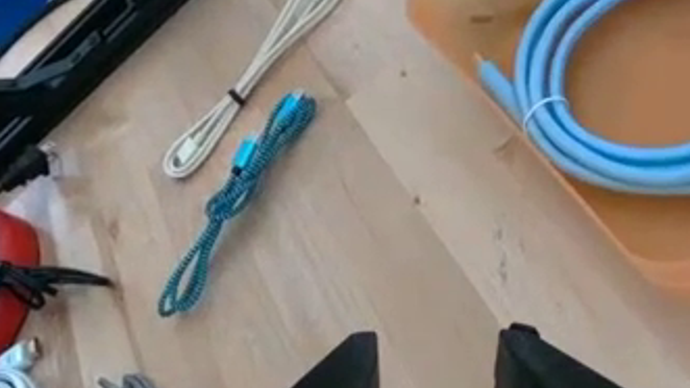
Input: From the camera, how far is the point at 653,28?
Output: It's about 12.4 in away.
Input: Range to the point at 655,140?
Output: Close to 11.4 in.
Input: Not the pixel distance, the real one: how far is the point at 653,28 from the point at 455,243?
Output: They're about 5.4 in apart.
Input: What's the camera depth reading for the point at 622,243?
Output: About 10.9 in from the camera.
